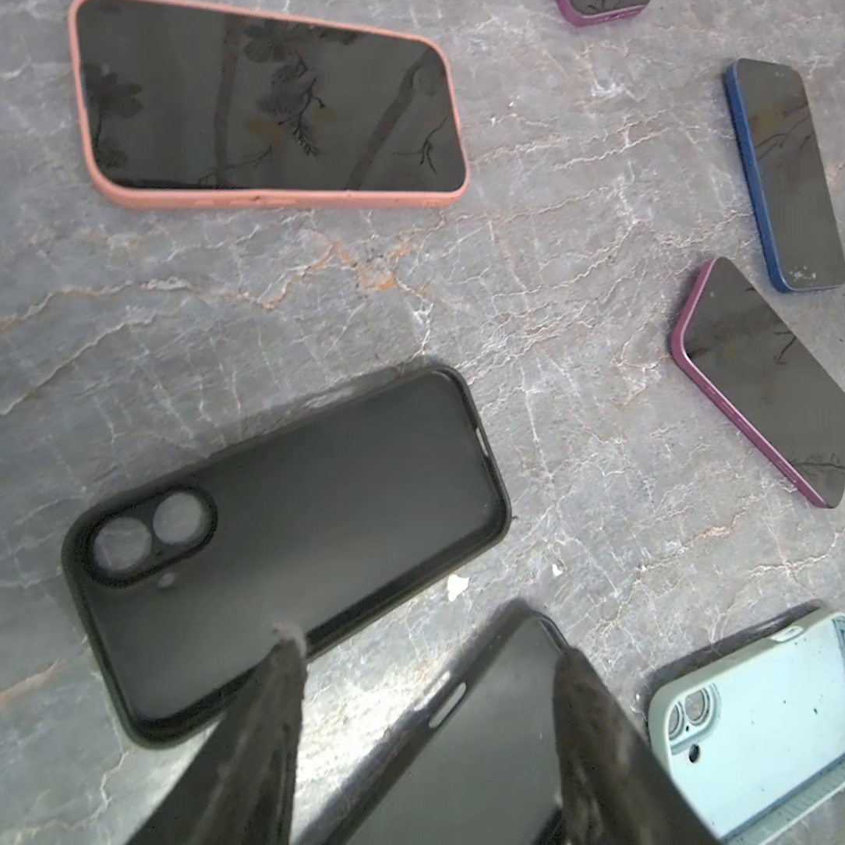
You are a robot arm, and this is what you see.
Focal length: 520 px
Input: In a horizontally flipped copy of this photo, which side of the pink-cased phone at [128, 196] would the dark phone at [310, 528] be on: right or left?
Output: left
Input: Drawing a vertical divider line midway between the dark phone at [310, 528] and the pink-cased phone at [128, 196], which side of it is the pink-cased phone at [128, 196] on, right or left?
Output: left
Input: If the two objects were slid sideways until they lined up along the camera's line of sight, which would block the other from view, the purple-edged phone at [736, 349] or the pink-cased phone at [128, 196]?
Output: the pink-cased phone
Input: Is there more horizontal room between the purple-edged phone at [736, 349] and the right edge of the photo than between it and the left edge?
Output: no
